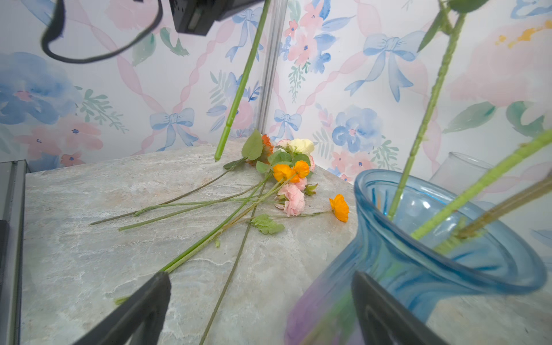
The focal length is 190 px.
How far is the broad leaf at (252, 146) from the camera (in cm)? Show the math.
Actual size ≈ 8.0 cm
Edges: (247, 158), (260, 133)
Size in the image = √((260 − 247)² + (158 − 133)²) = 28 px
Depth = focal length × actual size ÷ size in the image = 190 × 8.0 ÷ 28 = 54.3 cm
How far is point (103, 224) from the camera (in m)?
0.339
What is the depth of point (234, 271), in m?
0.309
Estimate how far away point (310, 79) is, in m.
0.695
